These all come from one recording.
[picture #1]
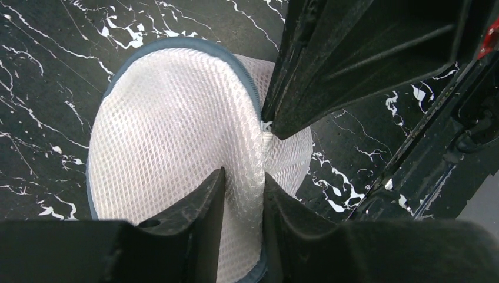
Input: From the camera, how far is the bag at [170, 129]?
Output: 16.0cm
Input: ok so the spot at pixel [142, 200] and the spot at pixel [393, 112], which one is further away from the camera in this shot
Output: the spot at pixel [393, 112]
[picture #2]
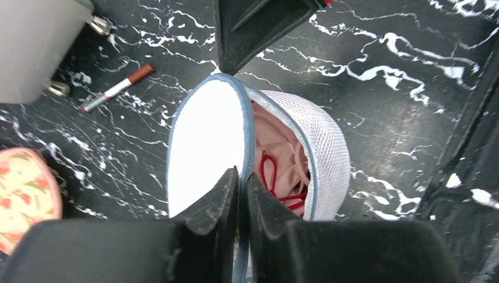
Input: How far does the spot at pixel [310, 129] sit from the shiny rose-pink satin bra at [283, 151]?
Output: 3.5cm
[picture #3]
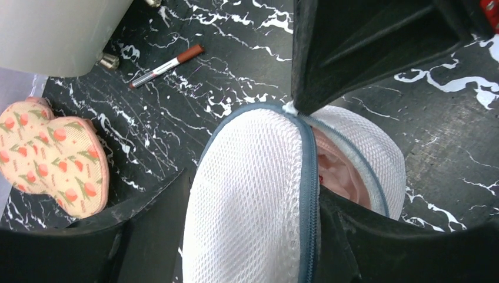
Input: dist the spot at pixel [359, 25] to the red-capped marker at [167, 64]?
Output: 32.3cm
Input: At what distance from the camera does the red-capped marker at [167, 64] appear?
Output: 37.5cm
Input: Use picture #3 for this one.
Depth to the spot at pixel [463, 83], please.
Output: 24.7cm
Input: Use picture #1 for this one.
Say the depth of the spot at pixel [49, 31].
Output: 23.8cm
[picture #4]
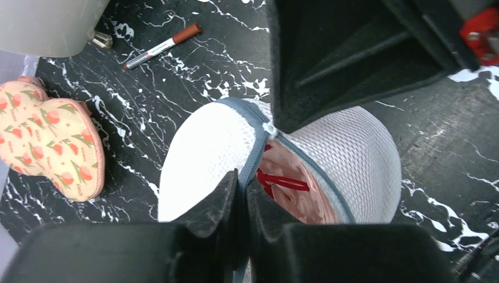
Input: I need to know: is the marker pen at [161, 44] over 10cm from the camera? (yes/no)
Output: yes
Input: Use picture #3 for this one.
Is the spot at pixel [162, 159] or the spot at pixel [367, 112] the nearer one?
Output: the spot at pixel [367, 112]
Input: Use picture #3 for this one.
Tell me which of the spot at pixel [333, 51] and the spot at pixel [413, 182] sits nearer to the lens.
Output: the spot at pixel [333, 51]
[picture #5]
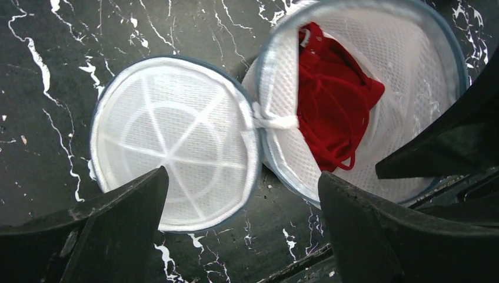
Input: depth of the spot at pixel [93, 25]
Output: 23.6cm
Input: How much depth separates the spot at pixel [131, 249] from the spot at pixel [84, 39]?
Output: 13.1cm
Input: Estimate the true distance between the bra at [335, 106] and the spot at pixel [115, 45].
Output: 21.9cm
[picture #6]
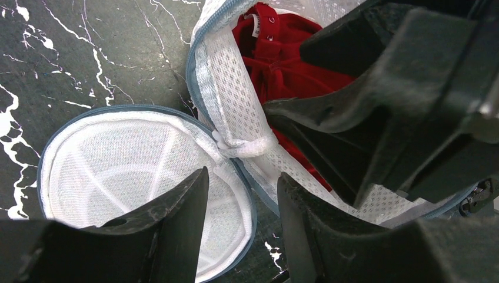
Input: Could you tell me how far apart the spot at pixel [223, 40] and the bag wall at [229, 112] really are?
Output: 3.6cm
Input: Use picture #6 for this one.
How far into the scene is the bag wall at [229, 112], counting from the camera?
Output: 13.6cm
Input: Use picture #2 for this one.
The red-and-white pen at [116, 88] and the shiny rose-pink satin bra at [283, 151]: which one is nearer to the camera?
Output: the shiny rose-pink satin bra
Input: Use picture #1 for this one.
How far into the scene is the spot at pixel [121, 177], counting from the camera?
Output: 17.3cm
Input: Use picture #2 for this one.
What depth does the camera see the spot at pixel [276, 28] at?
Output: 16.1cm
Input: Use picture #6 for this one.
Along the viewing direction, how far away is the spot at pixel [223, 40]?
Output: 12.6cm
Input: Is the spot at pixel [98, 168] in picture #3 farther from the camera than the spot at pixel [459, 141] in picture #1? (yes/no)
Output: yes
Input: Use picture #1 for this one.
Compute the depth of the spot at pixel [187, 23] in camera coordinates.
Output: 26.1cm
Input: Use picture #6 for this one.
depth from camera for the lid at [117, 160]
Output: 16.4cm
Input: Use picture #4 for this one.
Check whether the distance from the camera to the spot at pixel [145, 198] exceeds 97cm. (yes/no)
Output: no
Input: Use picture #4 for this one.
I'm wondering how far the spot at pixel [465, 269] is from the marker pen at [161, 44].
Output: 44.2cm
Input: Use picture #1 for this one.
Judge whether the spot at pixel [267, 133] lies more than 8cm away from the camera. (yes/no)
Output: yes
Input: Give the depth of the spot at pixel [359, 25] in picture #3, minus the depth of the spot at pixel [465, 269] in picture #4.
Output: -14.7cm
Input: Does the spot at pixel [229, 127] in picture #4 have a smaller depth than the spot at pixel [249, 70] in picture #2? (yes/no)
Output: yes
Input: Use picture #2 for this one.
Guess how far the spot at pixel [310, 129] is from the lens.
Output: 18.7cm
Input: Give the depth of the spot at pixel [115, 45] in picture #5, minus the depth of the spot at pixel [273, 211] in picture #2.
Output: 15.6cm
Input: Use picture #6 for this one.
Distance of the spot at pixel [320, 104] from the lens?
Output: 9.9cm
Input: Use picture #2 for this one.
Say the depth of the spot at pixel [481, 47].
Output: 27.5cm
